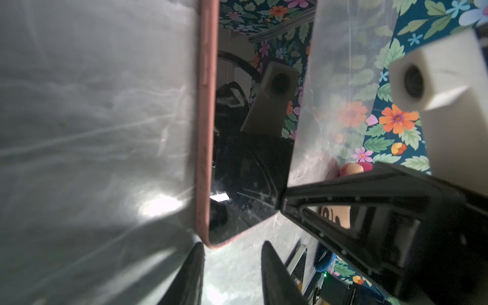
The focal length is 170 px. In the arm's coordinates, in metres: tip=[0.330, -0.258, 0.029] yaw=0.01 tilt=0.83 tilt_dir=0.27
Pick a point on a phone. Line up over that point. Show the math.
Phone: at (244, 151)
Spot straight below the gripper: (233, 252)
Offset right in the picture: about 0.019 m
Offset up in the picture: about 0.049 m
Picture right, in the arm's axes = (cos(yaw), sin(yaw)) = (cos(0.01), sin(0.01)) = (1.000, 0.010)
Picture up, in the arm's axes = (-sin(yaw), cos(yaw)) = (-0.010, 1.000)
Move = offset right * picture right + offset up * picture up = 0.019 * (1.000, 0.010) + 0.049 * (-0.010, 1.000) = (0.019, 0.049) m
Goal = tip + move = (0.330, -0.258) + (0.019, 0.049) = (0.349, -0.209) m
Length of the move = sqrt(0.019^2 + 0.049^2) = 0.053 m
Lined up already (within 0.02 m)? 0.053 >= 0.02, so no
